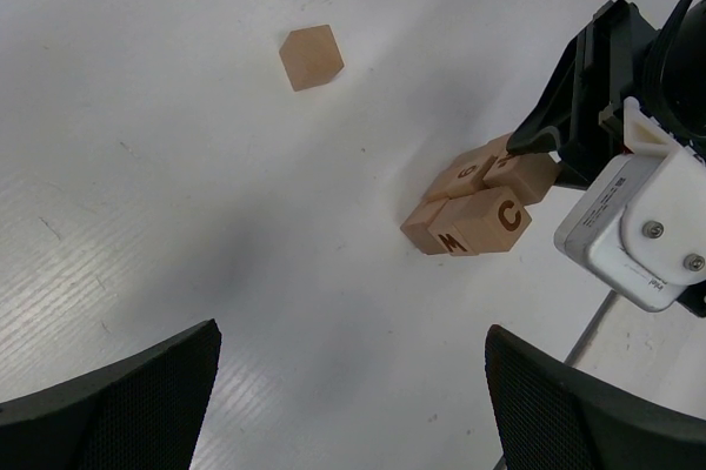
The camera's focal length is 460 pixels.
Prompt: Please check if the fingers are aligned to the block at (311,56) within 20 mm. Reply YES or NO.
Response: NO

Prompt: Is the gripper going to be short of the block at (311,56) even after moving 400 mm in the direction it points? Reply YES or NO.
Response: NO

